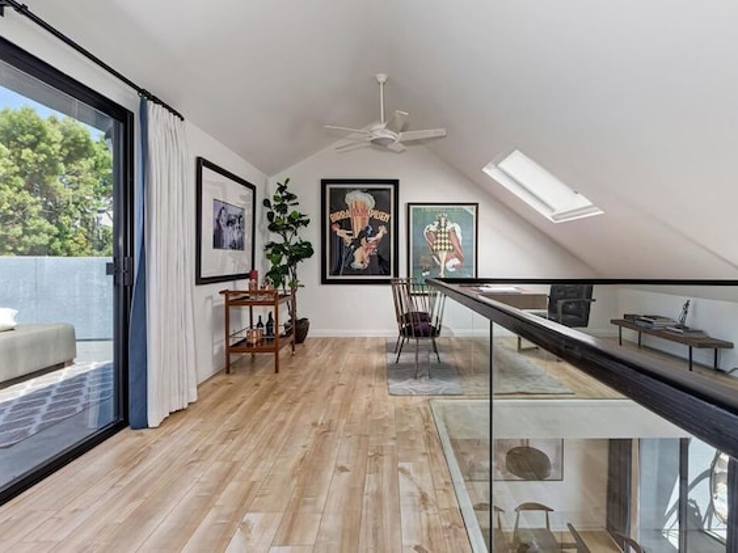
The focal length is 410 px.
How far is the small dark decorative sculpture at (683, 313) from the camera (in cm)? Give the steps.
Endpoints: (687, 299), (681, 327)
True size ~ 31.9 cm
Apparent size = sqrt((687 - 681)**2 + (327 - 299)**2) = 29 px
Depth = focal length * true size / apparent size = 410 * 31.9 / 29 = 451.0 cm
